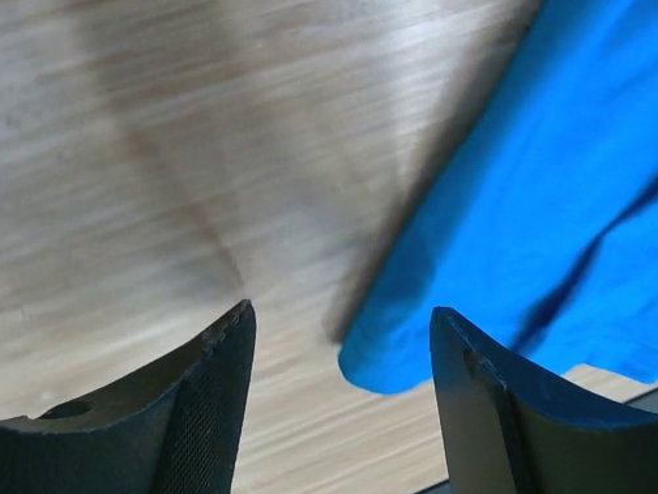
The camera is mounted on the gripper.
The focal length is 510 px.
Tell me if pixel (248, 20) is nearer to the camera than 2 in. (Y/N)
N
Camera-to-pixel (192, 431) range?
Close to 3.5 in.
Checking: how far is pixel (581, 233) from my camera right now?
Somewhere near 7.0 in.
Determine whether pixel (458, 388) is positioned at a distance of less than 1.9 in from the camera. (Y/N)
N
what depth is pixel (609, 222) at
7.0 in, roughly.
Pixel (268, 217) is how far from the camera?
The depth is 5.5 in.
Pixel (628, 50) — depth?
It's 5.2 in away.
